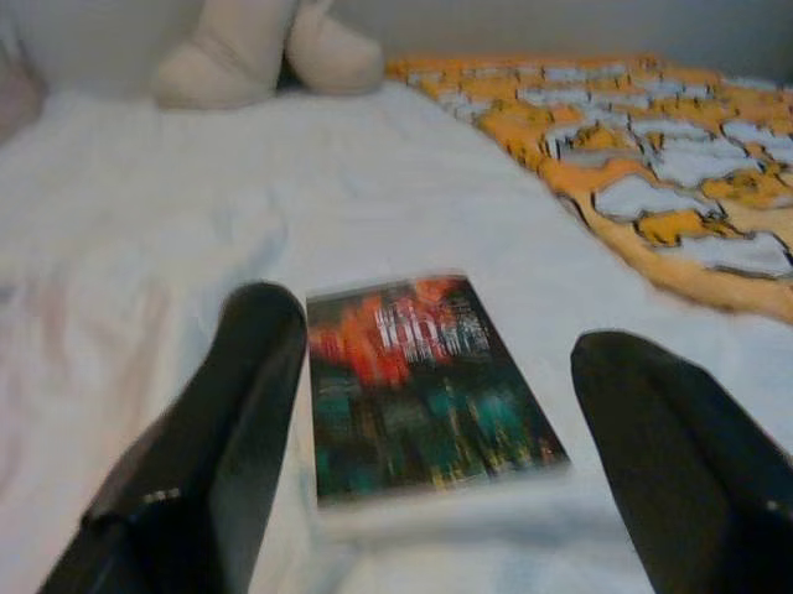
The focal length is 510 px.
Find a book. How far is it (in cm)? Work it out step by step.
Location: (423, 390)
Opposite edges: (313, 401), (519, 369)
Size in the image = sqrt((519 - 313)^2 + (401 - 369)^2) = 208 px
Actual size: about 13.7 cm
Distance = focal length * actual size / size in the image = 510 * 13.7 / 208 = 33.6 cm
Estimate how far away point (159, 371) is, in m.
0.352
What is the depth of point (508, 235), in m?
0.518
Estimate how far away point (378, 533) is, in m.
0.254
